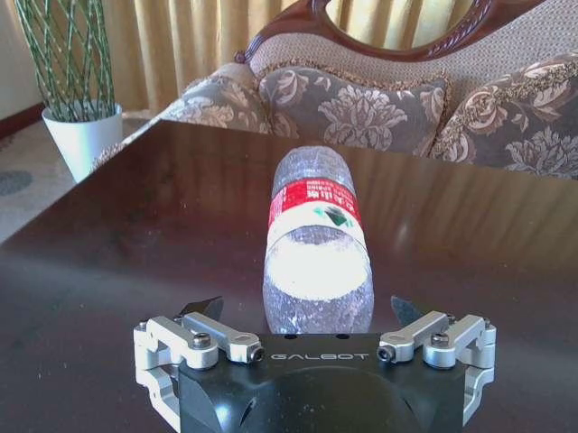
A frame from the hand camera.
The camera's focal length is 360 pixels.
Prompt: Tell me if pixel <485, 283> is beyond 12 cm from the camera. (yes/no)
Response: yes

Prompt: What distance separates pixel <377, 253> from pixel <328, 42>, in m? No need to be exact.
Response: approx. 1.33 m

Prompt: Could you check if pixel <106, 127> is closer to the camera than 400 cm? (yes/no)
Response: yes

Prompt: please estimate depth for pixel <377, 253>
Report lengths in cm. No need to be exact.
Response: approx. 28 cm

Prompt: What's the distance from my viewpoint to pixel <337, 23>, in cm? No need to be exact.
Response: approx. 184 cm

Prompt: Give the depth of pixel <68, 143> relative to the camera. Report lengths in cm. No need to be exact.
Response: approx. 157 cm

